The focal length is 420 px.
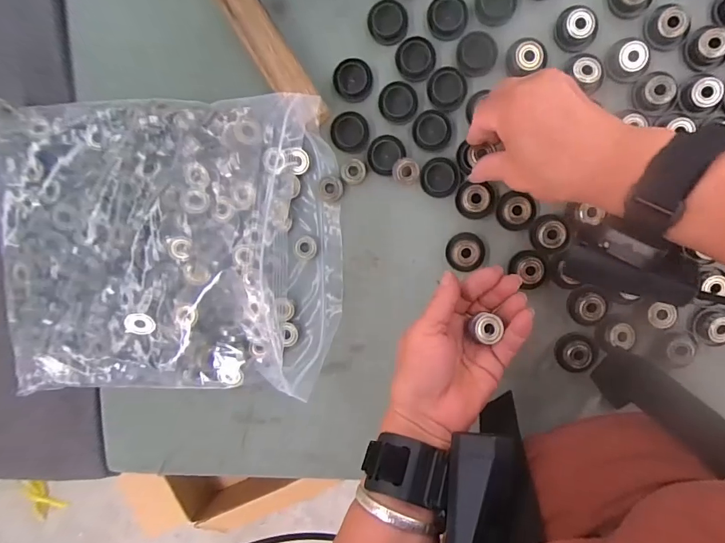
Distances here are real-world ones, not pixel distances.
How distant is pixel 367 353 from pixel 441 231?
0.412 ft

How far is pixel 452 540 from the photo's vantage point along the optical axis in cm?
23.2

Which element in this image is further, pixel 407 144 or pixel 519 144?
pixel 407 144

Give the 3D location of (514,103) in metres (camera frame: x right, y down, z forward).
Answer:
(0.089, -0.098, 0.239)

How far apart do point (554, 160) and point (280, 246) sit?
0.226 meters

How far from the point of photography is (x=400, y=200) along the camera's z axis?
351 millimetres

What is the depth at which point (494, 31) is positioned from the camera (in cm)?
32.5

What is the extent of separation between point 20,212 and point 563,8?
18.22 inches

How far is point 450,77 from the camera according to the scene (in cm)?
33.5

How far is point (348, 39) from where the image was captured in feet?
1.130

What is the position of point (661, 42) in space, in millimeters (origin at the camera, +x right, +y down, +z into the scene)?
(230, -176, 304)

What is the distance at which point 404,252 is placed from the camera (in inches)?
14.13

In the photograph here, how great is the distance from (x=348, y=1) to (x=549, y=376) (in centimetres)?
34.9

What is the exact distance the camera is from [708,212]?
7.46 inches

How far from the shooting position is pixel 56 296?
0.352 metres

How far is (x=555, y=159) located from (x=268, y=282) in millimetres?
236

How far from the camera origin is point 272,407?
1.313ft

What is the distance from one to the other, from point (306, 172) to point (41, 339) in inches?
9.79

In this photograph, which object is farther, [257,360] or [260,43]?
[257,360]

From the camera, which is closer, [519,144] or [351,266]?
[519,144]

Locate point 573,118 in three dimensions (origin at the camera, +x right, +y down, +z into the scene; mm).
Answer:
(120, -86, 228)
